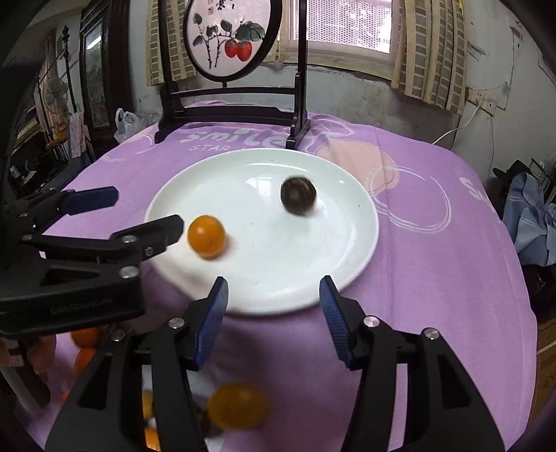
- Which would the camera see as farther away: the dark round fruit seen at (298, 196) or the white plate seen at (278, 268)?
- The dark round fruit.
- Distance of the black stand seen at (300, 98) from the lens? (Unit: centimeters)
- Approximately 34.7 cm.
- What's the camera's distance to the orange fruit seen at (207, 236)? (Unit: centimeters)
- Approximately 18.7 cm.
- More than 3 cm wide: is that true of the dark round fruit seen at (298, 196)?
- Yes.
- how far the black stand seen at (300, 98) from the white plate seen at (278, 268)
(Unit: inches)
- Approximately 12.6 in.
